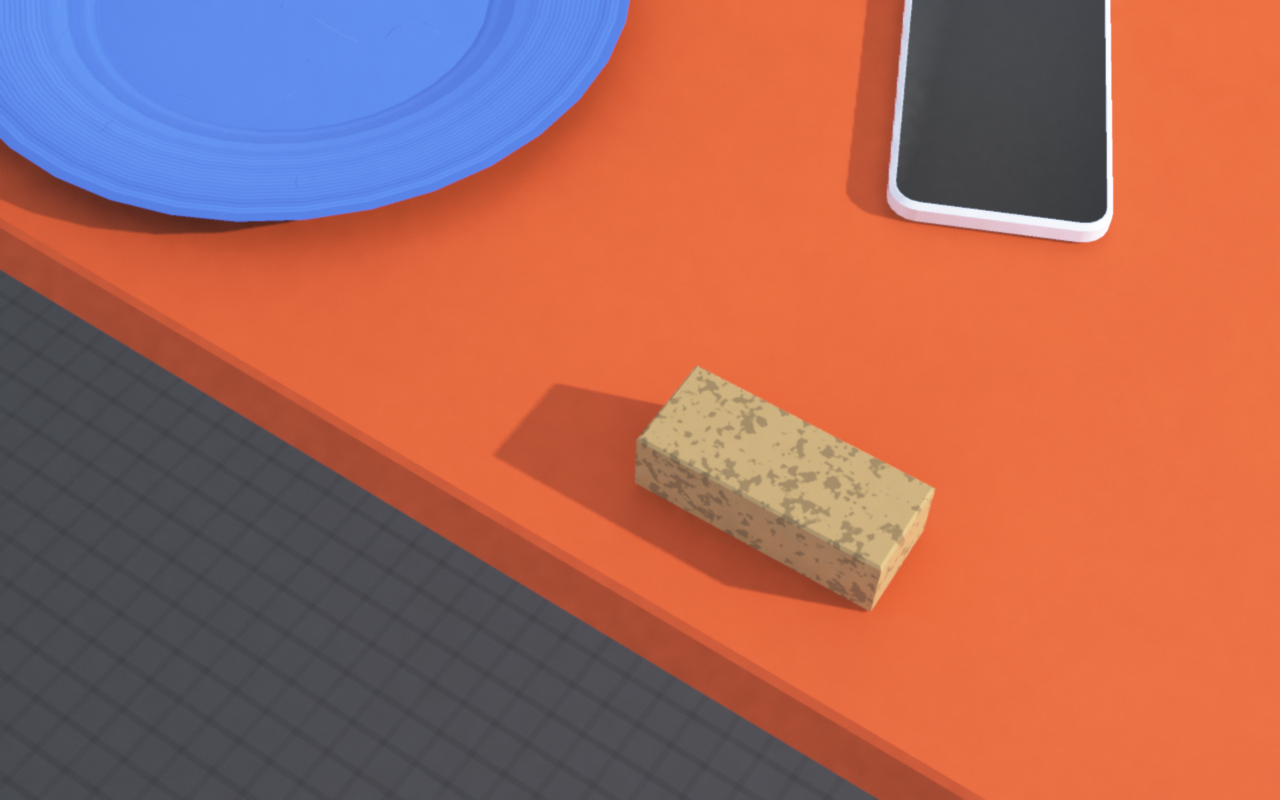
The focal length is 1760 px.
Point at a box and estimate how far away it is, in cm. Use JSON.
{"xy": [783, 486], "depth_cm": 46.6}
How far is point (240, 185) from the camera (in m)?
0.539
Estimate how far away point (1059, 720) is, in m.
0.452
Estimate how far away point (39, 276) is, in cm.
55.4
